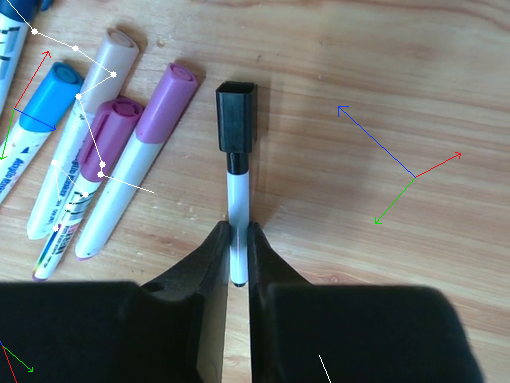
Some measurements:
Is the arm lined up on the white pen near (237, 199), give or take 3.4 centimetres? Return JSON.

{"value": true}

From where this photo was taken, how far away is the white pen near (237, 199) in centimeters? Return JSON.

{"value_cm": 13.2}

